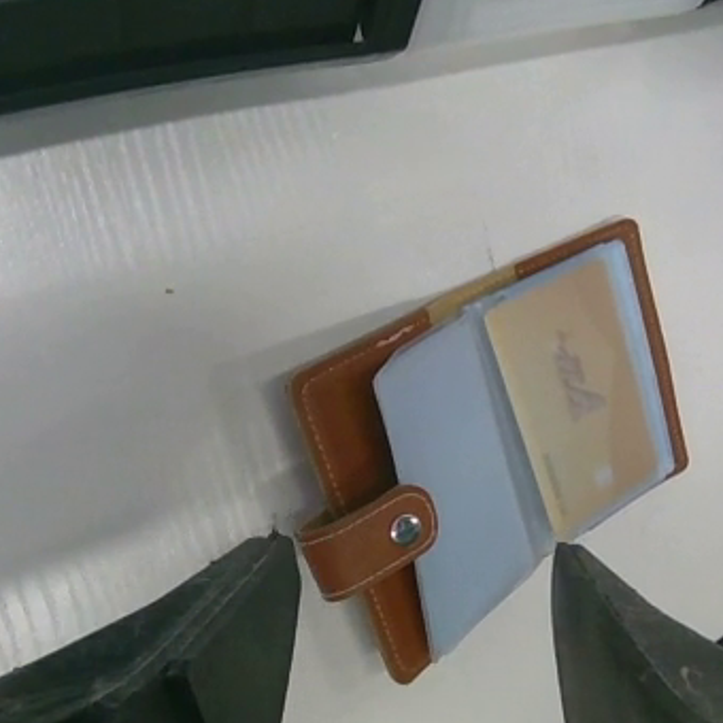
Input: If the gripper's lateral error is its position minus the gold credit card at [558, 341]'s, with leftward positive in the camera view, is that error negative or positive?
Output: Positive
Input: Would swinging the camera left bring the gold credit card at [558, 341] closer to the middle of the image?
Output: No
